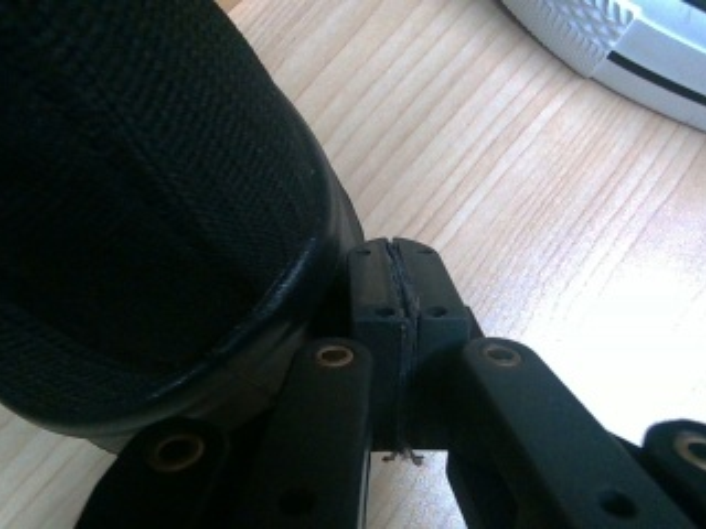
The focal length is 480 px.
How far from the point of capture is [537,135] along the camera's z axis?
0.15m

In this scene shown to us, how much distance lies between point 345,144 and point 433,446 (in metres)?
0.09

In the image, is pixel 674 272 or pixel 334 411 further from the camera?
pixel 674 272

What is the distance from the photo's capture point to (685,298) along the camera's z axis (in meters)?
0.13

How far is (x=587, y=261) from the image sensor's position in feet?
0.45

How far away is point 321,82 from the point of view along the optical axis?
0.15 metres

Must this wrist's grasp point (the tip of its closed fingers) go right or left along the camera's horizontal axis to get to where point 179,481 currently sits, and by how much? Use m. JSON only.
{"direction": "left", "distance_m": 0.027}

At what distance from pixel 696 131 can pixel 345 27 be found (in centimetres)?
11.6

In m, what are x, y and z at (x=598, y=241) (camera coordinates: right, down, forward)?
(0.071, -0.007, 0.138)

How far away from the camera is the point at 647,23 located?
13.1cm

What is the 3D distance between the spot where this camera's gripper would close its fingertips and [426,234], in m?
0.03

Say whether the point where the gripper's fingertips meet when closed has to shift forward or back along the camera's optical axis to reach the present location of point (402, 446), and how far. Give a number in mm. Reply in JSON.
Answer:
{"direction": "back", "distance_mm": 28}

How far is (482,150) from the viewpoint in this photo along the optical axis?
0.15m

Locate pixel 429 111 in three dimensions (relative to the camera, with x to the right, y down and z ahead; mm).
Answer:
(24, -48, 151)

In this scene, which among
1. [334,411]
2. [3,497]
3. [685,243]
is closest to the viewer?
[334,411]

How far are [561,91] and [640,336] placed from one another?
7.9 cm

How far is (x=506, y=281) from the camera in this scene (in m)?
0.13

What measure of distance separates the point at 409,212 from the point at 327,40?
67 millimetres

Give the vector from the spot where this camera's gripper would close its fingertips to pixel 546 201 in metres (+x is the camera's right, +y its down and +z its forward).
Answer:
(0.049, -0.026, 0.028)

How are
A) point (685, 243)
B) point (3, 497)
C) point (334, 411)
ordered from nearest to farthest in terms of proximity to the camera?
point (334, 411) → point (3, 497) → point (685, 243)

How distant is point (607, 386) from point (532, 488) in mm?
88

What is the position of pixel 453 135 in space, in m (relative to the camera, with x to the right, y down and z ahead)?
(0.031, -0.040, 0.148)

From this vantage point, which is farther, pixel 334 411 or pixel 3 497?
pixel 3 497

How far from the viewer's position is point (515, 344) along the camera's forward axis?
0.08 metres

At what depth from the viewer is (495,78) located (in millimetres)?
155

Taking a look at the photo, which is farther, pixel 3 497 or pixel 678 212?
pixel 678 212

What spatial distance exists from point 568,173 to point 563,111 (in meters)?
0.02
